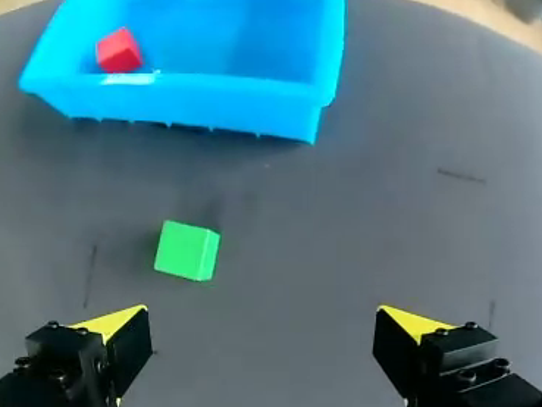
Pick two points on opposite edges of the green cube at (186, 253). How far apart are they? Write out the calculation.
Physical size ≈ 3.1 cm
Endpoints: (181, 276), (194, 225)
Size in the image = √((194 − 181)² + (276 − 225)²) = 53 px
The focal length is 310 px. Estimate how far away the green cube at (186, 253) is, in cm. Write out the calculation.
Distance = focal length × physical size / size in the image = 310 × 3.1 / 53 = 18.1 cm
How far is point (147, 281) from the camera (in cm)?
20.1
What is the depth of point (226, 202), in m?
0.209
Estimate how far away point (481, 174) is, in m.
0.200
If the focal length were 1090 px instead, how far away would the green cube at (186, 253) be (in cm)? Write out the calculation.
Distance = focal length × physical size / size in the image = 1090 × 3.1 / 53 = 63.8 cm
